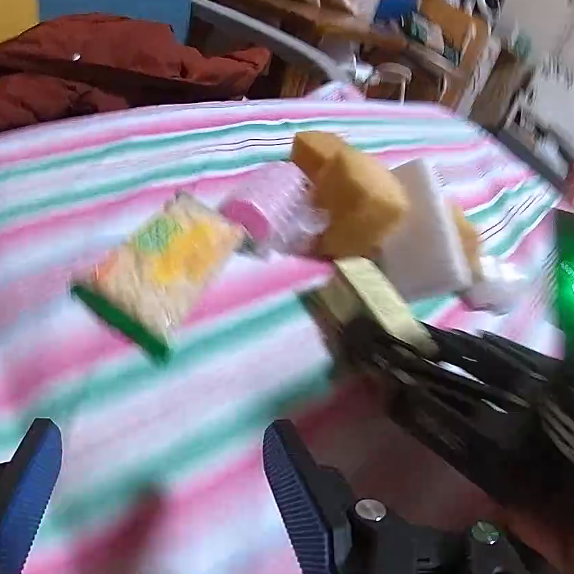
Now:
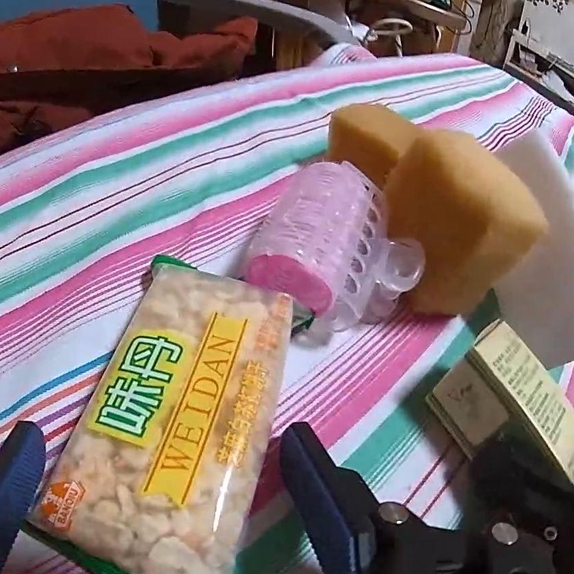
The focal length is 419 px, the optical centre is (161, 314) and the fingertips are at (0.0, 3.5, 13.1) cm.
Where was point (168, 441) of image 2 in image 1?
[163, 262]
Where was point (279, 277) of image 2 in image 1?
[240, 214]
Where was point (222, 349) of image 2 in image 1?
[201, 235]
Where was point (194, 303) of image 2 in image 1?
[193, 214]
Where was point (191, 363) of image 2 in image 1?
[185, 236]
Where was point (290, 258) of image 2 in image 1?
[249, 203]
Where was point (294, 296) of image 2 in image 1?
[246, 227]
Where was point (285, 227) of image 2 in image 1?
[248, 190]
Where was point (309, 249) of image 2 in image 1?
[260, 201]
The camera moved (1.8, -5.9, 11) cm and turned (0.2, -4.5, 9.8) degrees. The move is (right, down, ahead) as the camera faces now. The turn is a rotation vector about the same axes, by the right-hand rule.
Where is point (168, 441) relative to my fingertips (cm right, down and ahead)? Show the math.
Same point in image 1: (163, 262)
Lens distortion: small
Corrected for the turn = (163, 262) rotated by (-0.2, 4.5, -9.8) degrees = (187, 261)
Disparity in y = 261 - 441 = -180 px
Pixels from centre = 261 - 314 = -53 px
Depth = (focal length * move down - pixels from centre * move ahead) / disparity = (419 * (-5.9) - (-53) * 11) / (-180) = (-2472.1 - (-583)) / (-180) = -1889.1 / (-180) = 10.5 cm
Right of the camera = (x - centre x) * depth / focal length = (168 - 161) * 10.5 / 419 = 0.2 cm
Down from the camera = (y - centre y) * depth / focal length = (441 - 314) * 10.5 / 419 = 3.2 cm
Offset = (right, down, depth) - fingertips = (0.2, 3.2, 10.5) - (0.0, 3.5, 13.1) = (0.2, -0.3, -2.6) cm
Between the fingers? yes
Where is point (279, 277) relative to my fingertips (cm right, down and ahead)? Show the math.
Same point in image 1: (240, 214)
Lens distortion: too large to triangulate
Depth ~ 12.9 cm
Right of the camera = (x - centre x) * depth / focal length = (279 - 161) * 12.9 / 419 = 3.6 cm
Down from the camera = (y - centre y) * depth / focal length = (277 - 314) * 12.9 / 419 = -1.1 cm
Offset = (right, down, depth) - fingertips = (3.6, -1.1, 12.9) - (0.0, 3.5, 13.1) = (3.6, -4.6, -0.2) cm
Between the fingers? no
